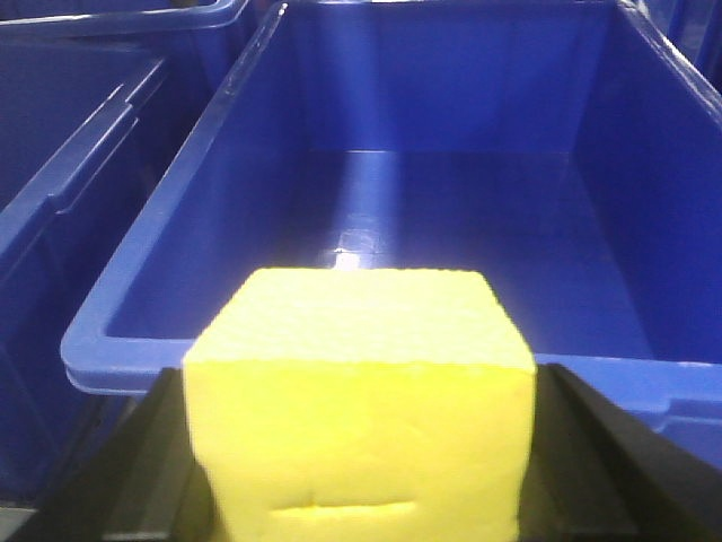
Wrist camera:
Give the 3D distance separating the open blue tote at pixel <451, 226> and the yellow foam block at pixel <359, 401>. Report lengths in centimetres. Roughly is fine. Write numbers in words.
Forty-eight centimetres
What's the distance to the yellow foam block at pixel <359, 401> from the camera position? Report lengths in centimetres. Roughly is fine. Write numbers in words.
Eight centimetres
distance from camera to the spot at <51, 131>? Report lengths in centimetres. Roughly is fine. Write numbers in words.
Fifty-two centimetres
Taking depth into account, what's the distance between the spot at <51, 131> and the spot at <230, 41>? Report lengths in centimetres. Roughly is fine. Write numbers in words.
Nineteen centimetres
When you look at this picture and think about how far things are from the camera, which would you say is nearer, the open blue tote at pixel <451, 226> or the spot at <131, 173>?
The spot at <131, 173>
distance camera the spot at <282, 19>
Report lengths in centimetres. Roughly is fine. Write numbers in words.
Fifty-five centimetres
